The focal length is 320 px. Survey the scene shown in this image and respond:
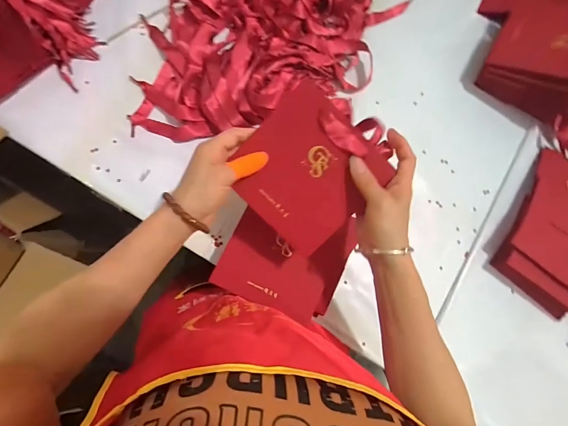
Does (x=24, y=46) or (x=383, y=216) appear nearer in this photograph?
(x=383, y=216)

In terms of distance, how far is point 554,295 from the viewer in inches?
18.51

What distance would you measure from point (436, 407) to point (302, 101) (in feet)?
1.065

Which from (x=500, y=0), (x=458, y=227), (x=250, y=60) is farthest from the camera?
(x=500, y=0)

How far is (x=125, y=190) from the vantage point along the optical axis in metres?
0.479

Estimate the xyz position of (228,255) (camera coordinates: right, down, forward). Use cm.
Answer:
(-7.3, 5.6, 42.0)

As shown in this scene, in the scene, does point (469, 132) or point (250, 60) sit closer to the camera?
point (250, 60)

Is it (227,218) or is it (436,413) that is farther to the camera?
(227,218)

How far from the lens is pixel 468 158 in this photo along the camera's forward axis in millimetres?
537

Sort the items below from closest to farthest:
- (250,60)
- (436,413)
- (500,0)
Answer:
(436,413) < (250,60) < (500,0)

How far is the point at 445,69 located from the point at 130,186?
56.3 centimetres

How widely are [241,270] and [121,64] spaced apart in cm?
38.3

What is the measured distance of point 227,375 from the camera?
0.185m

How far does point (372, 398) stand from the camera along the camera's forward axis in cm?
19.9

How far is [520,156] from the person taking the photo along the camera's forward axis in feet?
1.793

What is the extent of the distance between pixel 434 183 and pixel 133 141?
0.486m

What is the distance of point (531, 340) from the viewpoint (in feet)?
1.648

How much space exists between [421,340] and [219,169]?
262 mm

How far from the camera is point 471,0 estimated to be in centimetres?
60.6

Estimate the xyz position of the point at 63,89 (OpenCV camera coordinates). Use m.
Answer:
(-0.342, -0.192, 0.495)

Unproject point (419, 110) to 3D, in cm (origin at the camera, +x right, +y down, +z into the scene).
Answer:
(23.4, -17.6, 54.8)

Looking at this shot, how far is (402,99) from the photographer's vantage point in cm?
55.0

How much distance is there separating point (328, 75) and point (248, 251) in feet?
1.043
